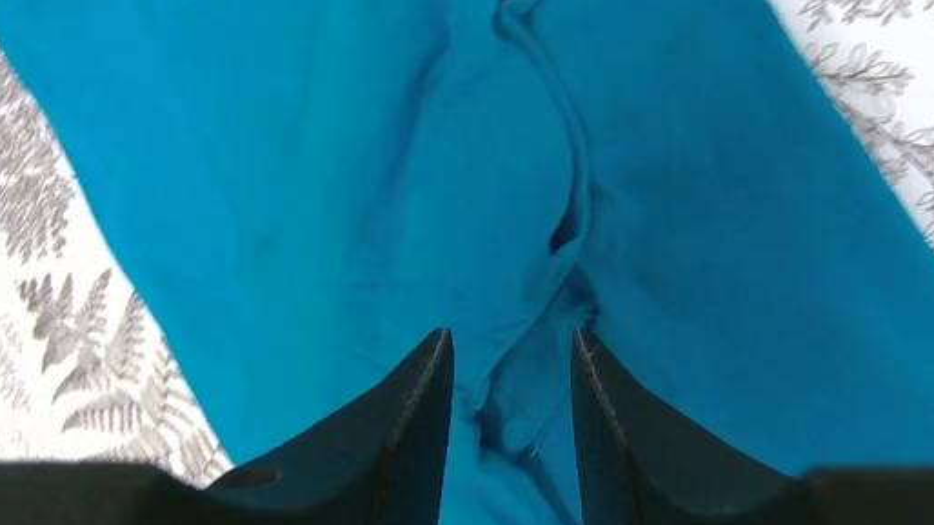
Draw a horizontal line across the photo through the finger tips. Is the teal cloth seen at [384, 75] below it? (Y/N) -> N
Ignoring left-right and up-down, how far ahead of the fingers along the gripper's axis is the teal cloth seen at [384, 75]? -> 10.4 cm
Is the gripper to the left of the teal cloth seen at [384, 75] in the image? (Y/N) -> N
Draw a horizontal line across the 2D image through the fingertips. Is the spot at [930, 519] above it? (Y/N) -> N
